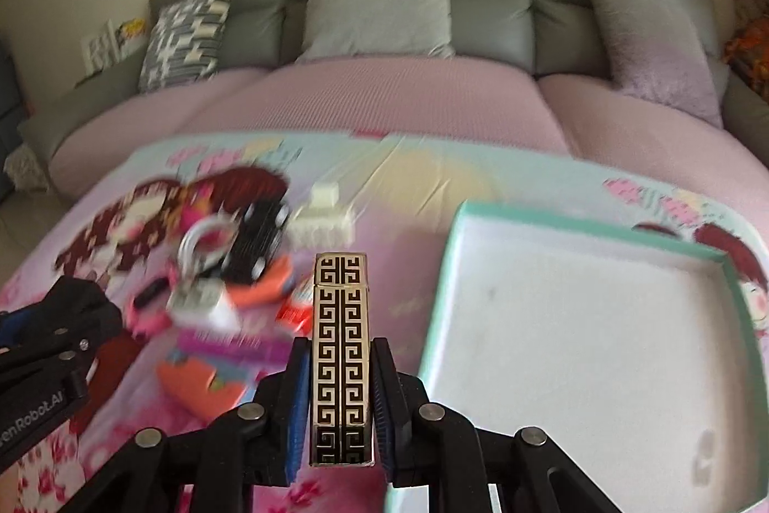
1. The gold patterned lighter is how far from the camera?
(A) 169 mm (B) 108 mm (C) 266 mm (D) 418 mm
B
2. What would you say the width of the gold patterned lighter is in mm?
18 mm
